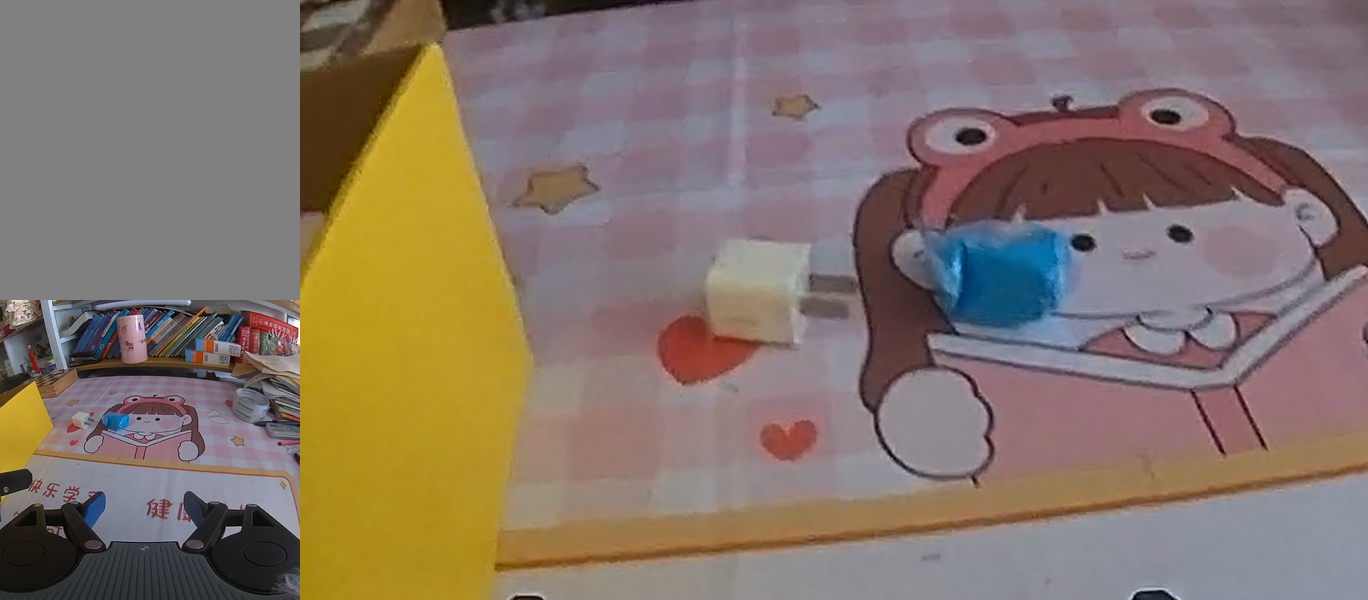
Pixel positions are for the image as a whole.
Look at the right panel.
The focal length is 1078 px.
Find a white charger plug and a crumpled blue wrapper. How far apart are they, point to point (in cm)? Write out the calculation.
White charger plug: at (756, 293), depth ≈ 33.0 cm
Crumpled blue wrapper: at (1002, 270), depth ≈ 33.1 cm
Difference in the image plane ≈ 7.6 cm
Depth difference = 33.1 - 33.0 = 0.1 cm
Straight-line distance = √(difference in the image plane² + depth difference²) = √(7.6² + 0.1²) = 7.6 cm
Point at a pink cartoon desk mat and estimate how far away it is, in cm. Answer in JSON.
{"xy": [1127, 507], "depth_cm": 28.4}
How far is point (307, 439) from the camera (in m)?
0.179
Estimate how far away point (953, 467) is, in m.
0.300
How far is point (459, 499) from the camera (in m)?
0.261
